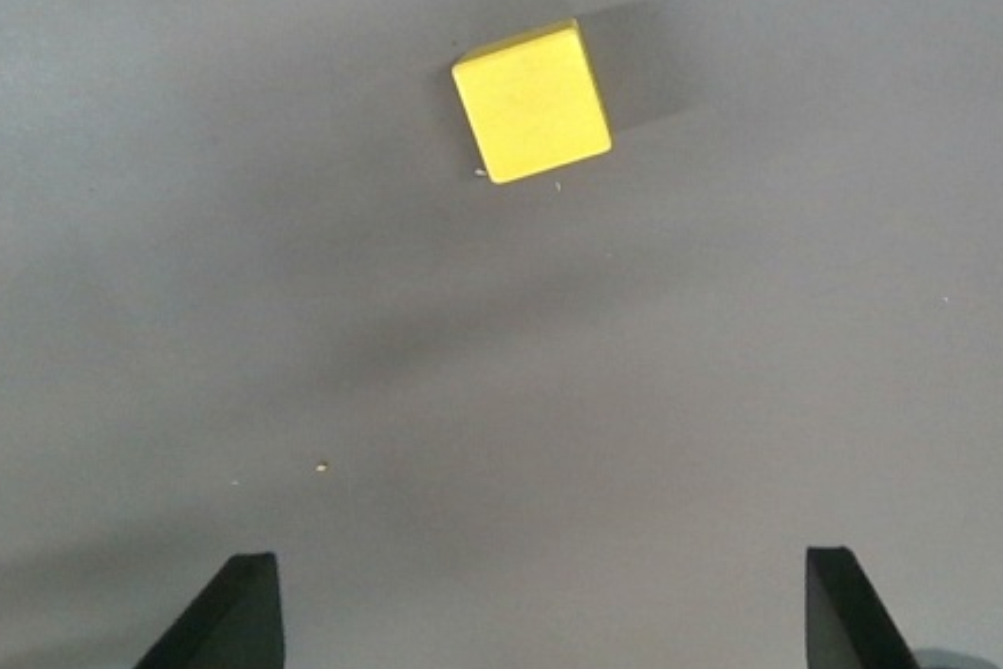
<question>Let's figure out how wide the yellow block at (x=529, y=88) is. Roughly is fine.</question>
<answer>5 centimeters</answer>
